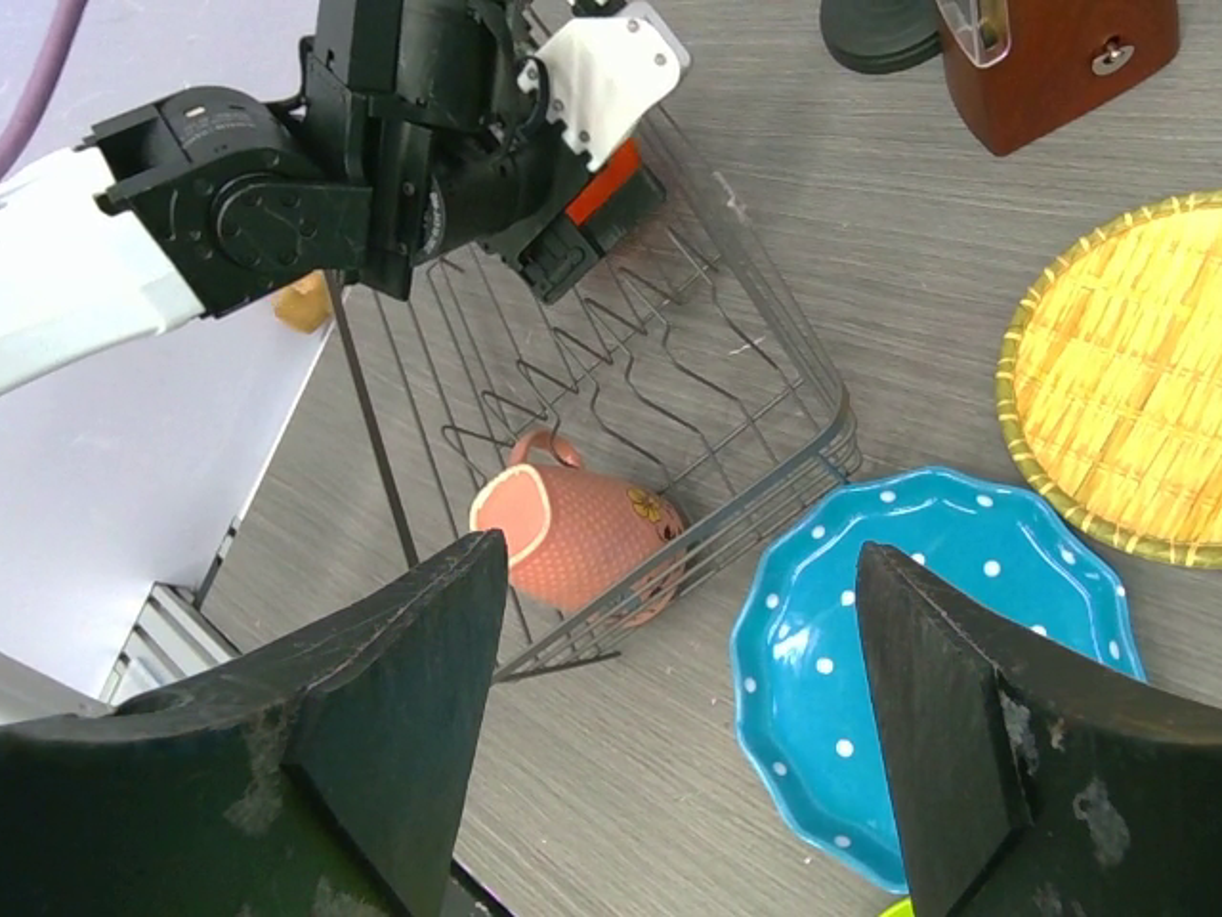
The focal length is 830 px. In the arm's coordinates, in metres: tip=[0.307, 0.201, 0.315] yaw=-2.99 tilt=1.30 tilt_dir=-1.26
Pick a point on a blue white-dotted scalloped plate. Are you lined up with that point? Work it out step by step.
Blue white-dotted scalloped plate: pixel (804, 660)
Going straight down, the gripper lands at: (998, 696)
Gap right in the picture: about -0.095 m
Gap up in the picture: about 0.023 m
Picture right, in the arm's axes = (cos(yaw), sin(yaw)) = (cos(-2.99), sin(-2.99)) = (-0.989, -0.151)
Picture up, in the arm's axes = (-sin(yaw), cos(yaw)) = (0.151, -0.989)
Move = gap right * picture right + gap up * picture up = -0.095 * (-0.989, -0.151) + 0.023 * (0.151, -0.989) = (0.097, -0.008) m
Goal = tip + move = (0.307, 0.201) + (0.097, -0.008) = (0.404, 0.193) m
Distance to move = sqrt(0.097^2 + (-0.008)^2) = 0.097 m
Lined up (within 0.02 m)? 0.097 >= 0.02, so no
